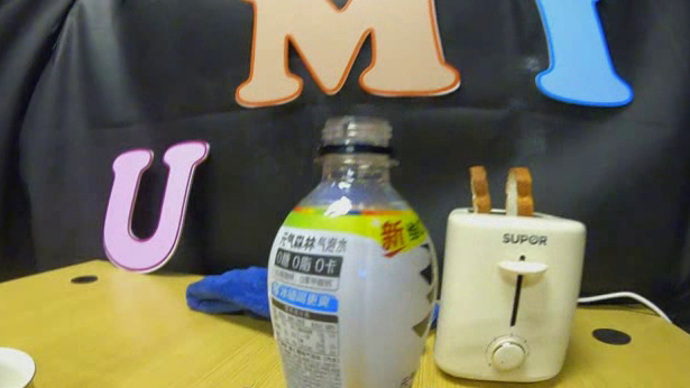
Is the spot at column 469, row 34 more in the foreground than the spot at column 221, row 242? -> Yes.
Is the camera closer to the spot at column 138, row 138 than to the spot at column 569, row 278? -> No.
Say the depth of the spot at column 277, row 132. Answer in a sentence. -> Looking through the camera, the spot at column 277, row 132 is about 26.5 inches away.
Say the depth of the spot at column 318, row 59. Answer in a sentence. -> The estimated depth of the spot at column 318, row 59 from the camera is 24.0 inches.
